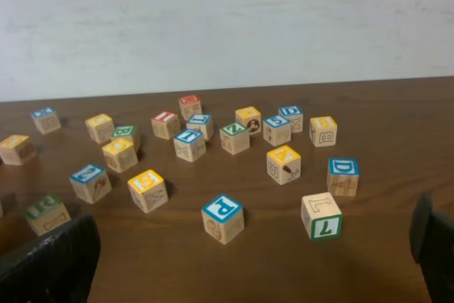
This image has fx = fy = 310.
1. Between the claim that the cube @ <320, 212> is further left than the block @ <222, 211> and the claim that the block @ <222, 211> is further left than the cube @ <320, 212>, which is correct, the first claim or the second claim?
the second claim
2. The arm must reach the block @ <222, 211>, starting from the cube @ <320, 212>; which direction across the image is that, left or right?
left
